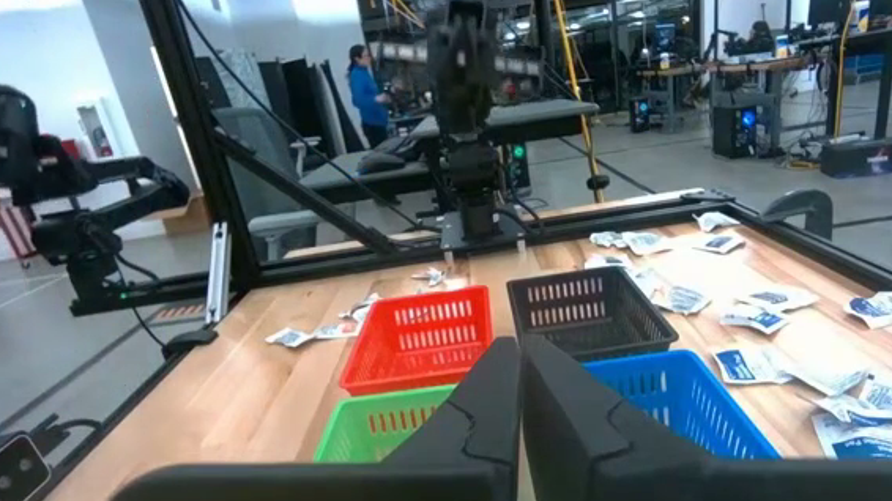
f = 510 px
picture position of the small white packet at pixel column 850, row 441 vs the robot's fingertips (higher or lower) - lower
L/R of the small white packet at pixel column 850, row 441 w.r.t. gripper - right
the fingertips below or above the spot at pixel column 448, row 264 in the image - below
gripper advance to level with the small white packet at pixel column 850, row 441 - 0.158 m
